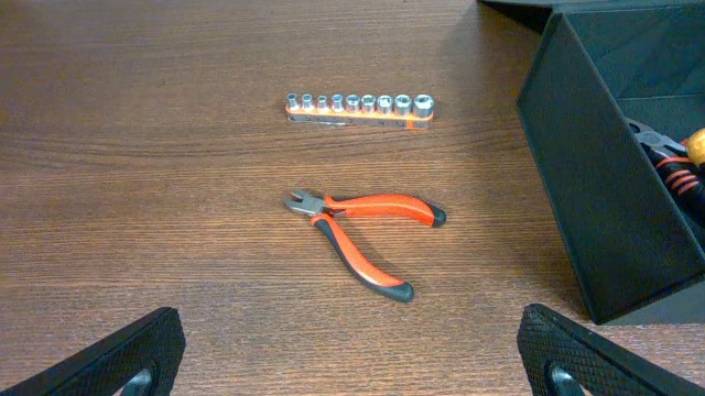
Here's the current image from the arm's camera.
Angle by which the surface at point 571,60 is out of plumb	1°
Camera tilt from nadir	33°
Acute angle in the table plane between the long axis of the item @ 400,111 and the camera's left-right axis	7°
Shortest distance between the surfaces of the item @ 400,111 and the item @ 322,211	71 millimetres
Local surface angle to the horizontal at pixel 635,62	86°
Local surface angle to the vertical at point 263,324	90°
